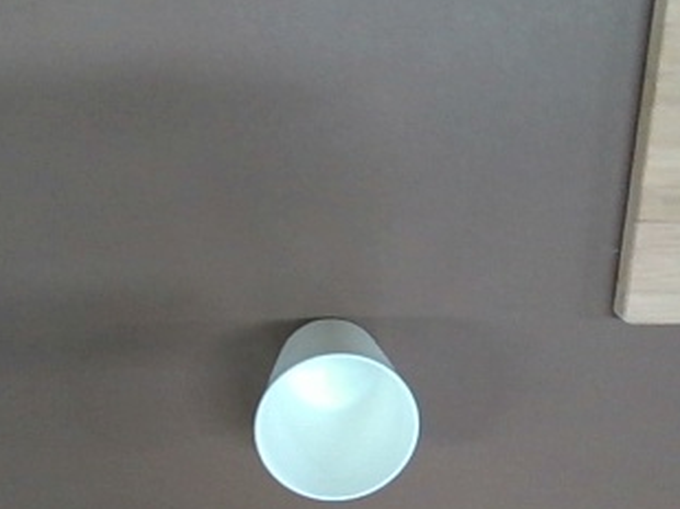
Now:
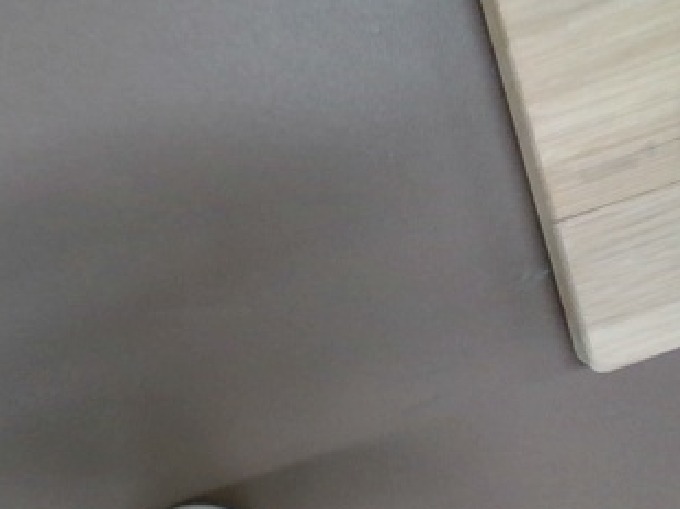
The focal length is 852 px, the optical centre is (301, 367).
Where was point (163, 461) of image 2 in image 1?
[339, 286]
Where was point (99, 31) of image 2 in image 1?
[418, 5]
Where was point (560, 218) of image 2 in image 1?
[640, 220]
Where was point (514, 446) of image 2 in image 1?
[554, 352]
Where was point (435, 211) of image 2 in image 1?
[567, 189]
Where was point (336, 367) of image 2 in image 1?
[469, 264]
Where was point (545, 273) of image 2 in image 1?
[615, 250]
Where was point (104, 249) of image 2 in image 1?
[362, 138]
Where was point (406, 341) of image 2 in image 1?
[518, 262]
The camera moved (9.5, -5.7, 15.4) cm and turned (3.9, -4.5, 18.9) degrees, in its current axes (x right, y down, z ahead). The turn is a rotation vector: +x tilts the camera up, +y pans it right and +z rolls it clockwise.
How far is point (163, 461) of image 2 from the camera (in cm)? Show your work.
Same point in image 1: (339, 286)
Lens distortion: small
Corrected for the turn = (339, 286) rotated by (-3.9, 4.5, -18.9) degrees = (386, 324)
Shift in x = 386 − 163 = 223 px
Pixels from centre = 386 − 301 = 85 px
Depth = (focal length × move right − pixels from centre × move ahead) / shift = (852 × 9.5 − 85 × 15.4) / 223 = (8094 − 1309) / 223 = 6785 / 223 = 30.4 cm
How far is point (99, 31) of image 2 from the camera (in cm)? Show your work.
Same point in image 1: (418, 5)
Lens distortion: small
Corrected for the turn = (418, 5) rotated by (-3.9, 4.5, -18.9) degrees = (369, 39)
Shift in x = 369 − 99 = 270 px
Pixels from centre = 369 − 301 = 68 px
Depth = (focal length × move right − pixels from centre × move ahead) / shift = (852 × 9.5 − 68 × 15.4) / 270 = (8094 − 1047.2) / 270 = 7046.8 / 270 = 26.1 cm
